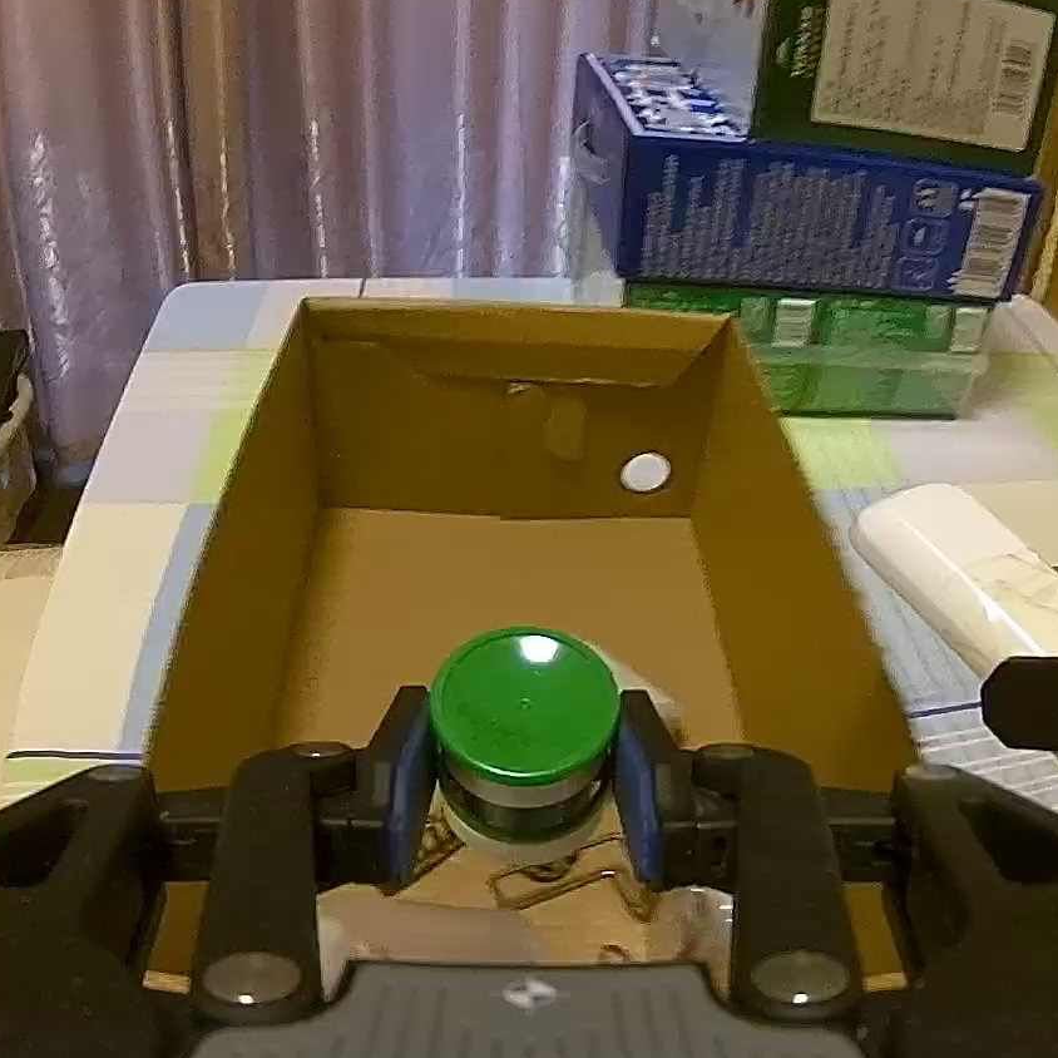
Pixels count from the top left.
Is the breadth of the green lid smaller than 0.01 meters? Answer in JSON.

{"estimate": false}

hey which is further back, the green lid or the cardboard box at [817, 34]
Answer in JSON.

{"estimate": "cardboard box"}

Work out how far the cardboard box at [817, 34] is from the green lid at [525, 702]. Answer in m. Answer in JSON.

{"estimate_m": 0.450}

